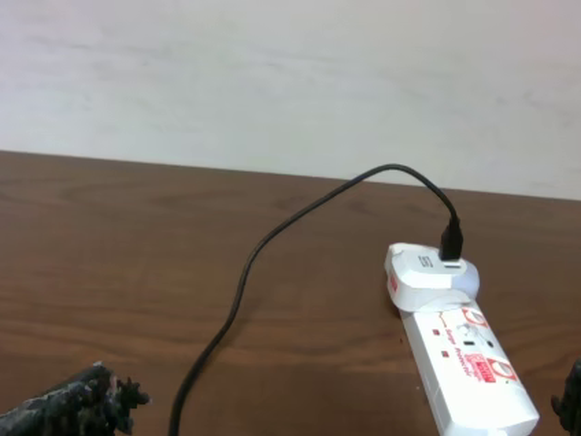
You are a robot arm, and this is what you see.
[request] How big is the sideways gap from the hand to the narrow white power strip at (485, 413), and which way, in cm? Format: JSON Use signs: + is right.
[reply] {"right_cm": 9.6}
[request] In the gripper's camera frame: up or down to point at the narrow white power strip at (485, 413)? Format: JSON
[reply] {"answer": "down"}
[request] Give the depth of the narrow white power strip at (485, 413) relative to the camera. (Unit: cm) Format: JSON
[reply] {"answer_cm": 27.6}
